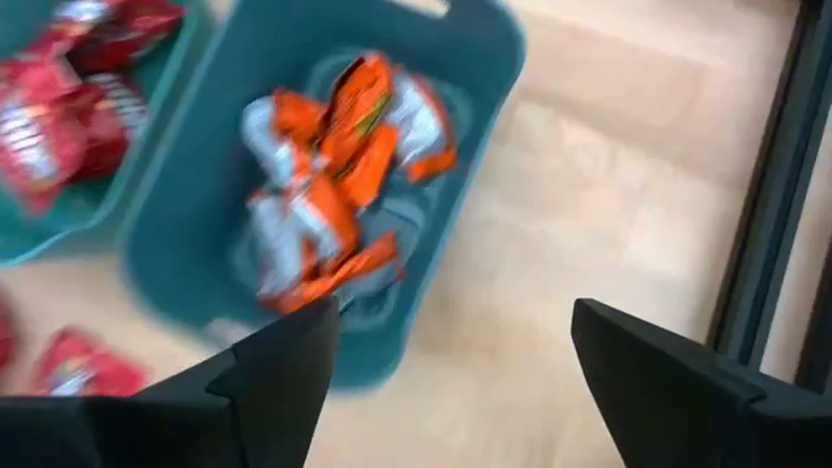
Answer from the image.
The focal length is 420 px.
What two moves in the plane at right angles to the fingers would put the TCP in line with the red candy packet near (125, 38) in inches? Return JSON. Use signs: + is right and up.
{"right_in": -7.5, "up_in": 3.1}
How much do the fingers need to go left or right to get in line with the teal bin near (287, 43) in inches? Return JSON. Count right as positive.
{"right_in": -3.4}
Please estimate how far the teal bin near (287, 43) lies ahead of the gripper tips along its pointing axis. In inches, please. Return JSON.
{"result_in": 6.7}
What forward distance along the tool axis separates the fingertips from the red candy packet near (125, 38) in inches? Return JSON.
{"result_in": 7.3}
